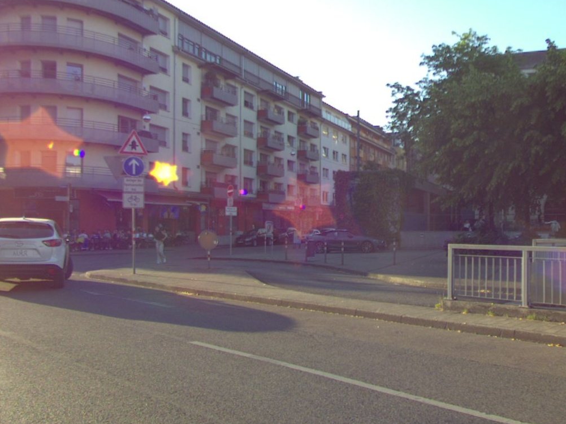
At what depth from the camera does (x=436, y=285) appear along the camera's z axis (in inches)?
549

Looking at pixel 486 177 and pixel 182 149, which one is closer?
pixel 486 177

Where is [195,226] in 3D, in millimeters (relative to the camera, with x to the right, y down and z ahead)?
(-7254, 1186, 49447)

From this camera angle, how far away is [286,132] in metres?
65.6

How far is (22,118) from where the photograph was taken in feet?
128

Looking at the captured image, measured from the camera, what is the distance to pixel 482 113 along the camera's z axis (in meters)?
18.2

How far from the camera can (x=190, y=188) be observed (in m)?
48.8

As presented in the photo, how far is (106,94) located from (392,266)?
2546cm

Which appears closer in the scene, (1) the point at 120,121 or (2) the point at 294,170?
(1) the point at 120,121

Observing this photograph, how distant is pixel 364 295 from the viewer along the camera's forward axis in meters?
12.4

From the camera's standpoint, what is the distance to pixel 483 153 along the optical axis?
18976 mm

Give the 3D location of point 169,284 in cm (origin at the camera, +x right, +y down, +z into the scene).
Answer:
(-285, 181, 1502)

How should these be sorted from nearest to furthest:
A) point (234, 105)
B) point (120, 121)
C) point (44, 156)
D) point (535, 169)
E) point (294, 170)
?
point (535, 169) < point (44, 156) < point (120, 121) < point (234, 105) < point (294, 170)

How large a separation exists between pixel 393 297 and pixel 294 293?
85.7 inches

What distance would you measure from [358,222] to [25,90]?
71.8 ft

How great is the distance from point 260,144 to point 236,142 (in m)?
3.96

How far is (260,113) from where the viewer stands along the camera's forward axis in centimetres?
5884

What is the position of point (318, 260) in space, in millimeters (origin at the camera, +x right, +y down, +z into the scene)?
(1727, 2243, 26851)

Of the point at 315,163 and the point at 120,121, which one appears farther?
the point at 315,163

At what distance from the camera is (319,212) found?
71730 mm

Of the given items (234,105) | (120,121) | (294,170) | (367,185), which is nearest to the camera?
(367,185)

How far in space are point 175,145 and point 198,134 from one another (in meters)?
3.70

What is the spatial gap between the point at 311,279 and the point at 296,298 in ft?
17.6
